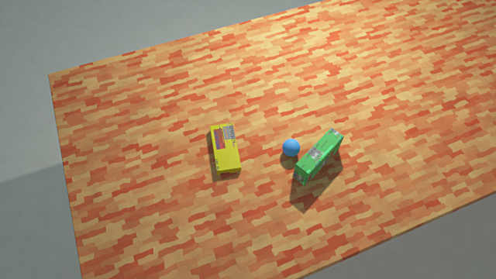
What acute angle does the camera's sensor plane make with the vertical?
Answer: About 58 degrees.
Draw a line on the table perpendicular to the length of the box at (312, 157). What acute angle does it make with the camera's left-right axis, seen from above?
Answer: About 41 degrees.
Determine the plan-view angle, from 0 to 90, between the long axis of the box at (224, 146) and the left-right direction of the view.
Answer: About 80 degrees.
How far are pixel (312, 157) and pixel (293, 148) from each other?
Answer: About 58mm.
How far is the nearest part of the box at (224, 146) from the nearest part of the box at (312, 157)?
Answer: About 120mm.
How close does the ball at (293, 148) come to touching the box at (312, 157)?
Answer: About 24mm.
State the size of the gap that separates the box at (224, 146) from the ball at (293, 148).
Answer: About 105mm.
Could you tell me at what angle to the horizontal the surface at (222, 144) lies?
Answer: About 0 degrees.
